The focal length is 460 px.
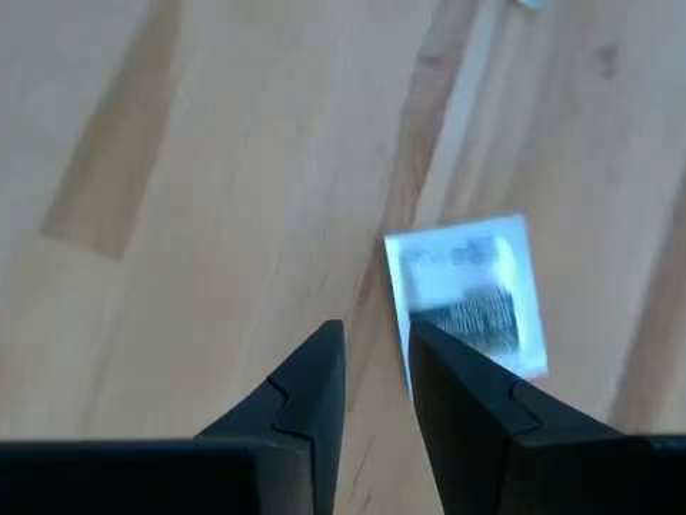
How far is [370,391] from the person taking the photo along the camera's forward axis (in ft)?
0.528

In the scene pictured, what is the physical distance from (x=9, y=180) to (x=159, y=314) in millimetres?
70

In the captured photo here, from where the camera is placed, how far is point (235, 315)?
16.0 cm

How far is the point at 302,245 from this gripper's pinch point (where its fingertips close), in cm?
6.0

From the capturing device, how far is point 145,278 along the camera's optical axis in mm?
159

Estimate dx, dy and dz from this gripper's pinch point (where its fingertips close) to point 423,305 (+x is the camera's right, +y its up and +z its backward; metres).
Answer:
(0.019, 0.002, -0.052)

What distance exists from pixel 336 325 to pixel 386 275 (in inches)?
2.40

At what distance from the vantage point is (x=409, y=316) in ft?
0.528

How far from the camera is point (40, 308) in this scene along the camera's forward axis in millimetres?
158

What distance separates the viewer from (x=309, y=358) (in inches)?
3.27

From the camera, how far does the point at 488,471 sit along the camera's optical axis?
0.211 feet

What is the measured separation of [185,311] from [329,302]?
50 millimetres

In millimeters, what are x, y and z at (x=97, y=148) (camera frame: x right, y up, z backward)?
(-85, 38, -159)

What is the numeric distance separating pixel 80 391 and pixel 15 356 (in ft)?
0.085

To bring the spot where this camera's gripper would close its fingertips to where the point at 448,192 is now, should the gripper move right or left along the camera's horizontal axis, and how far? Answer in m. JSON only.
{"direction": "right", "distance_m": 0.028}

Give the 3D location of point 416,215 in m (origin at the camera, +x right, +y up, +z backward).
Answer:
(0.026, 0.015, -0.162)

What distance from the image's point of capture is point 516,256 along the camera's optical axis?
6.39 inches

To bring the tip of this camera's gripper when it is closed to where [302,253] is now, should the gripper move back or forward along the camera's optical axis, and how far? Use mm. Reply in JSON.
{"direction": "forward", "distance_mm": 51}

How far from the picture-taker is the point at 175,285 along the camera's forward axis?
15.9cm

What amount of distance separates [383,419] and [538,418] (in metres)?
0.106

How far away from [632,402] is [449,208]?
94 mm

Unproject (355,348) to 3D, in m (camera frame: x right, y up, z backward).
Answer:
(0.004, -0.031, -0.161)
